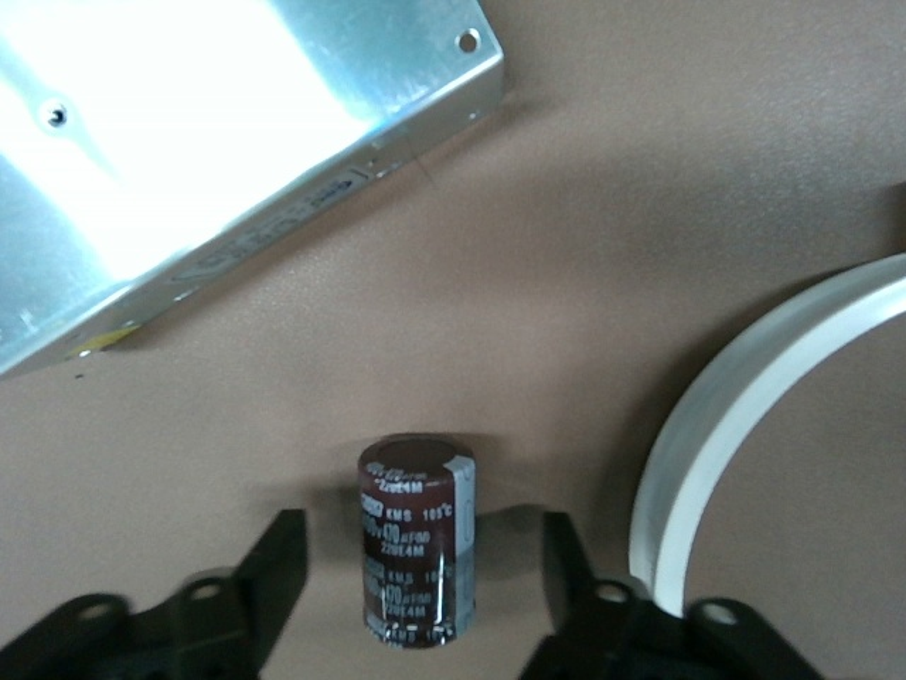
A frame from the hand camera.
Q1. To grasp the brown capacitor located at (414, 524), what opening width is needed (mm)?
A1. 28

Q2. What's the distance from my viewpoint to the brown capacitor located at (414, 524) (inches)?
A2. 5.1

